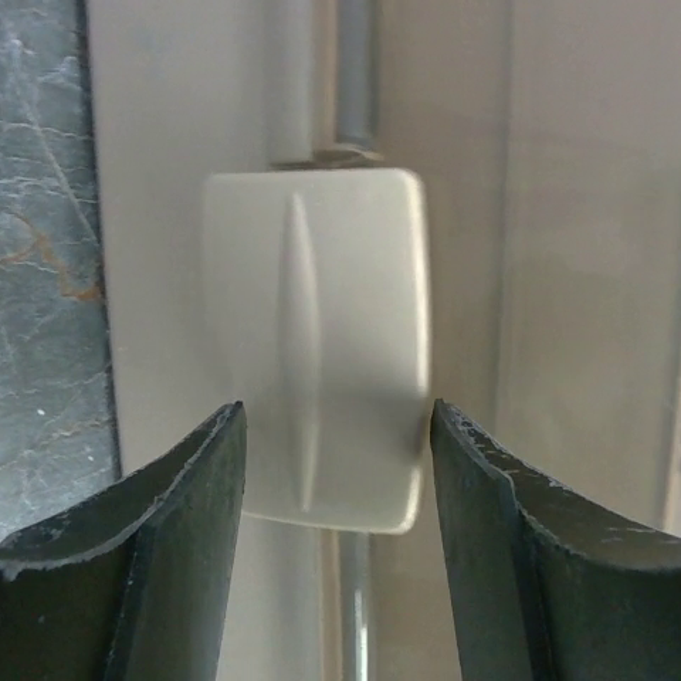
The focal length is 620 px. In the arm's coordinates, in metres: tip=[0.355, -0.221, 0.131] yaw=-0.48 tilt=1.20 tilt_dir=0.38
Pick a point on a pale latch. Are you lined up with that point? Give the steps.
Pale latch: pixel (318, 327)
Going straight down, the gripper lands at: (336, 418)
Offset right in the picture ≈ -0.003 m
Offset up in the picture ≈ 0.022 m
Picture right, in the arm's axes = (cos(yaw), sin(yaw)) = (cos(-0.48), sin(-0.48)) = (0.887, -0.462)
Picture up, in the arm's axes = (-sin(yaw), cos(yaw)) = (0.462, 0.887)
Move = offset right * picture right + offset up * picture up = -0.003 * (0.887, -0.462) + 0.022 * (0.462, 0.887) = (0.008, 0.021) m
Goal = tip + move = (0.355, -0.221) + (0.008, 0.021) = (0.363, -0.200) m
Distance to move = sqrt(0.008^2 + 0.021^2) = 0.022 m
Lined up (within 0.02 m)? 0.022 >= 0.02, so no
